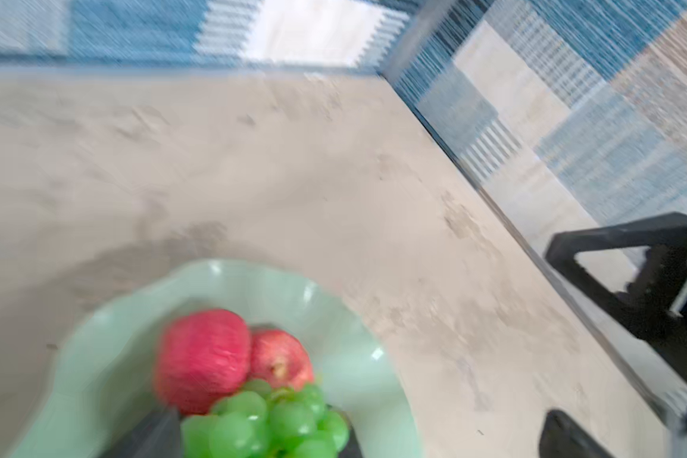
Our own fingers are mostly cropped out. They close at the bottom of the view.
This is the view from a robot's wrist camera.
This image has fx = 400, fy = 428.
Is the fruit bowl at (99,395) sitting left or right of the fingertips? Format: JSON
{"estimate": "left"}
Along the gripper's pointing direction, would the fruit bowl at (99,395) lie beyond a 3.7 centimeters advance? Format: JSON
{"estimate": true}
